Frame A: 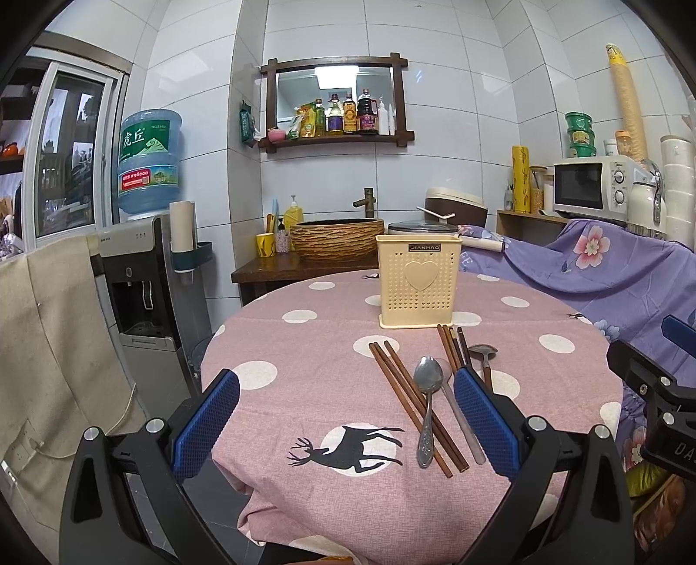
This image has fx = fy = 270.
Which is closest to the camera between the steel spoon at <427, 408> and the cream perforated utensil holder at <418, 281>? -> the steel spoon
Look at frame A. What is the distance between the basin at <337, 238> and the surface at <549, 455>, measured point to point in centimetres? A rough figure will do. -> about 92 centimetres
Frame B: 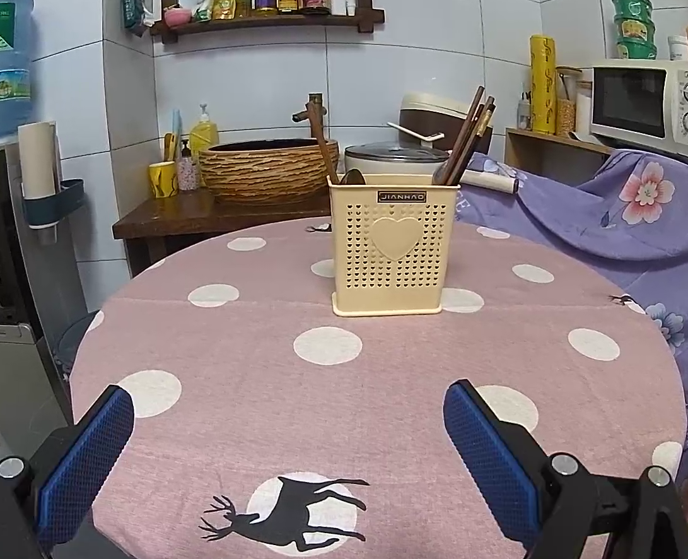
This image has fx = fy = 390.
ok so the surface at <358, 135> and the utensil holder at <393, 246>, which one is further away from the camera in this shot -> the surface at <358, 135>
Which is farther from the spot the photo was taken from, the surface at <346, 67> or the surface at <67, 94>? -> the surface at <346, 67>
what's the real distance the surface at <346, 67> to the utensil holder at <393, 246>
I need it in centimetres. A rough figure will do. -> about 102 centimetres
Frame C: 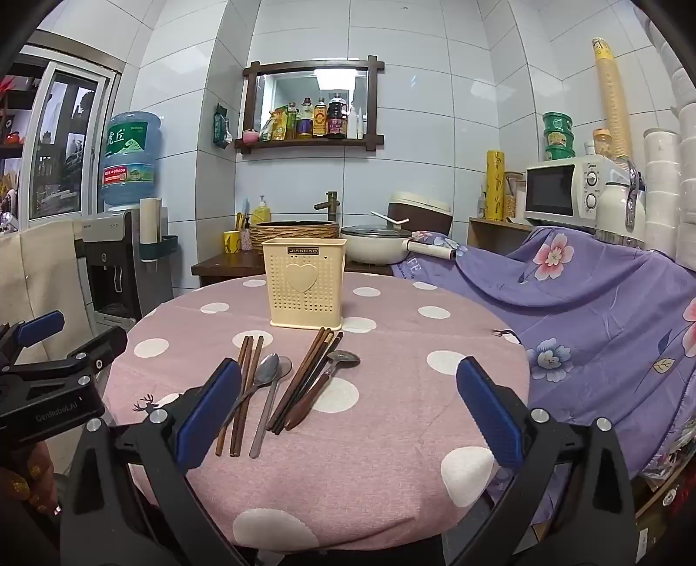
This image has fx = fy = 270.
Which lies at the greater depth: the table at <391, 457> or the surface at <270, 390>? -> the surface at <270, 390>
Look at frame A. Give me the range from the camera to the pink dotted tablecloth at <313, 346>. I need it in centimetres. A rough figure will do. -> about 42 centimetres
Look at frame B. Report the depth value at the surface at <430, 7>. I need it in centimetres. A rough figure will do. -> about 112 centimetres
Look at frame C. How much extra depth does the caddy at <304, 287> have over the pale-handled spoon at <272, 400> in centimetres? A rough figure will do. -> about 17 centimetres
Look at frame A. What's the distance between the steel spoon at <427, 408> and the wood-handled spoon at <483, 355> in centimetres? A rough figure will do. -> about 13 centimetres
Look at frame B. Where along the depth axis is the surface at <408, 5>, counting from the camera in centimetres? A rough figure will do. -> about 111 centimetres
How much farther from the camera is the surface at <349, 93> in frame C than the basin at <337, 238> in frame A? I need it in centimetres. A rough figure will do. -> 28 centimetres
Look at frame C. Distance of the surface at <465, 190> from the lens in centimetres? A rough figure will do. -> about 131 centimetres
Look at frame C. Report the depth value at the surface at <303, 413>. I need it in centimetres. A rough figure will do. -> about 26 centimetres
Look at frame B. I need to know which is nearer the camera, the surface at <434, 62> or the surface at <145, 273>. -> the surface at <145, 273>
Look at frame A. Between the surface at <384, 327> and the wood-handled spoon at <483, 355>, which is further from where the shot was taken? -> the surface at <384, 327>
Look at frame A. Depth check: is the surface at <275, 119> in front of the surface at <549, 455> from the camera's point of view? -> no
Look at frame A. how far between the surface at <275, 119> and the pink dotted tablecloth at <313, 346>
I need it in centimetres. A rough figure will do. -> about 126 centimetres
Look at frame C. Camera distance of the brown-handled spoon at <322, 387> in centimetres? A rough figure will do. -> about 30 centimetres
